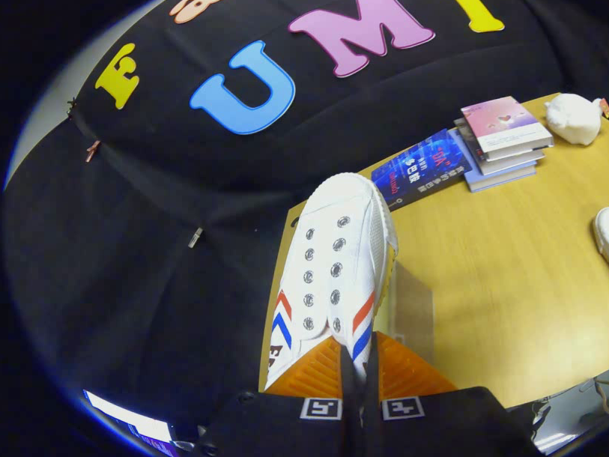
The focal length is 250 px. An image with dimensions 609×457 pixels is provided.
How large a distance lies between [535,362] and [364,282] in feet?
1.118

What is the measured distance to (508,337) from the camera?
235 mm

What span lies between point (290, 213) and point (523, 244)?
83.8 cm

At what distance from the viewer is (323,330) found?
13.1cm

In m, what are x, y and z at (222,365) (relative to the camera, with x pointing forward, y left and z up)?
(0.829, 0.380, -0.625)

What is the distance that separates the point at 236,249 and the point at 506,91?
138.4 cm

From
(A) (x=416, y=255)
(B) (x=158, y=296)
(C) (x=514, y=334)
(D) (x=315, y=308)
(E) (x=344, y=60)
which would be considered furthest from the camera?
(B) (x=158, y=296)

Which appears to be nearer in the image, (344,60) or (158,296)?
(344,60)

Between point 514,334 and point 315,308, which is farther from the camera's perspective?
point 514,334

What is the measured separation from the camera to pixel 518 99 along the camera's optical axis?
0.507 metres

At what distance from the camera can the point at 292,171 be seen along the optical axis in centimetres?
94.7

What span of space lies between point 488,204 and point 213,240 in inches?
43.45

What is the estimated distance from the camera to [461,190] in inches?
18.67

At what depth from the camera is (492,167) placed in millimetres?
386

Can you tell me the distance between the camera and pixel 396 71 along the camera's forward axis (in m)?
0.572

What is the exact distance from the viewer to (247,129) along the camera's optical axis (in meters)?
0.808

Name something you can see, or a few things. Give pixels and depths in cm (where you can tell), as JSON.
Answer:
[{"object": "see-through panel", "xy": [412, 312]}, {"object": "blue book", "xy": [419, 169], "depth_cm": 53.0}, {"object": "wooden table", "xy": [514, 292], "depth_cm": 27.1}, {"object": "white shoe", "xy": [333, 264], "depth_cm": 14.4}, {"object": "white plush toy", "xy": [573, 117]}]

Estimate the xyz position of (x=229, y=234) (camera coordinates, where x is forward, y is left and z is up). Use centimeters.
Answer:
(116.1, 36.7, -2.9)
